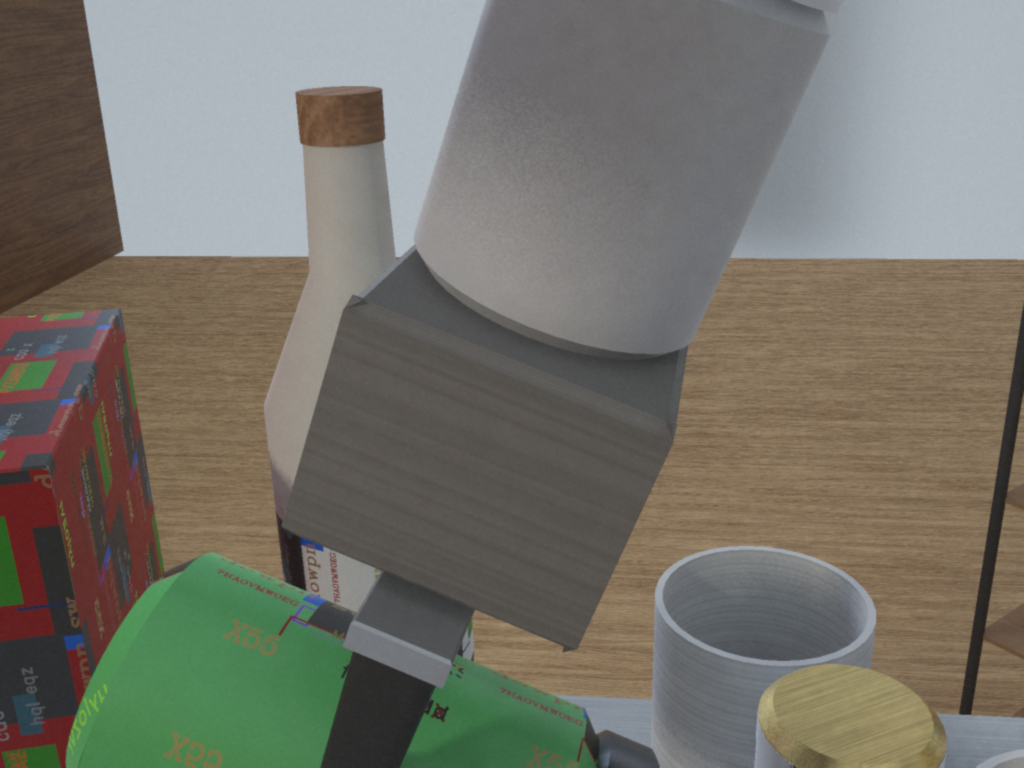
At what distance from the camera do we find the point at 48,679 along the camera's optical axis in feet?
1.126

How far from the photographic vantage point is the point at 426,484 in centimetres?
17.3

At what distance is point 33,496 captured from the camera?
321 mm

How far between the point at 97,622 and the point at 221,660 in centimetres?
16.2

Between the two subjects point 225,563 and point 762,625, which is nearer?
point 225,563

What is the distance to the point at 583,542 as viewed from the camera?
171 mm

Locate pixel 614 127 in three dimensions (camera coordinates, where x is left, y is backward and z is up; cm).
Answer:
(-1.5, -15.4, 3.7)

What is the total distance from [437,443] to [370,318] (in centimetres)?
2.3

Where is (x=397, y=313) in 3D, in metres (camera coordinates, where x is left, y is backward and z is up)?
(0.018, -0.164, 0.011)

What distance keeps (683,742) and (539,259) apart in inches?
12.08

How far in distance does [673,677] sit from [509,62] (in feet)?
1.013

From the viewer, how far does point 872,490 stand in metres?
2.671

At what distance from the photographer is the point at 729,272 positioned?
4588 millimetres

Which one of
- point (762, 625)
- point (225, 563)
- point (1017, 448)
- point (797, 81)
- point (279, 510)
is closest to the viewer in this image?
point (797, 81)

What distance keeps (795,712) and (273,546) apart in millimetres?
2282

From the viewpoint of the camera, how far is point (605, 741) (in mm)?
243

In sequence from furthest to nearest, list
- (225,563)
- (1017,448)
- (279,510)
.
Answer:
(1017,448)
(279,510)
(225,563)

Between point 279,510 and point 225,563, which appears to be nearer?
point 225,563

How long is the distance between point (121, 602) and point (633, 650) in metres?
1.763

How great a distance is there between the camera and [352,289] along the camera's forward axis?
37.7 centimetres

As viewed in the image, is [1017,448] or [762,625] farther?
[1017,448]

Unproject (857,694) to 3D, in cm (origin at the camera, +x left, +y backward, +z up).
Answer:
(-10.3, -31.8, -9.3)

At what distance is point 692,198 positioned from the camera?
161mm
